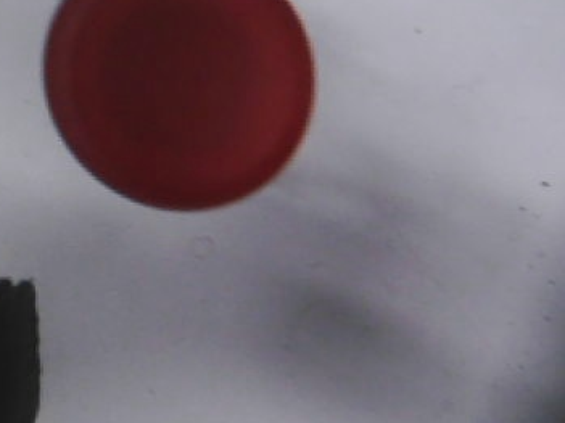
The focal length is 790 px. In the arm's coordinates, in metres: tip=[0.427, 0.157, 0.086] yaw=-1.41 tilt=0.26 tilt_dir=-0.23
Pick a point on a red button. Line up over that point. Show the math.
Red button: pixel (179, 74)
Where the gripper would land: (272, 249)
Gap right in the image ~ -0.019 m
Gap up in the image ~ 0.043 m
Image right, in the arm's axes = (cos(yaw), sin(yaw)) = (cos(-1.41), sin(-1.41)) = (0.160, -0.987)
Image up, in the arm's axes = (-sin(yaw), cos(yaw)) = (0.987, 0.160)
Move = gap right * image right + gap up * image up = -0.019 * (0.160, -0.987) + 0.043 * (0.987, 0.160) = (0.039, 0.026) m
Target = tip + move = (0.427, 0.157) + (0.039, 0.026) = (0.466, 0.183) m
Length of the move = sqrt(0.039**2 + 0.026**2) = 0.047 m
Lined up to begin with (within 0.02 m)? 0.047 >= 0.02, so no
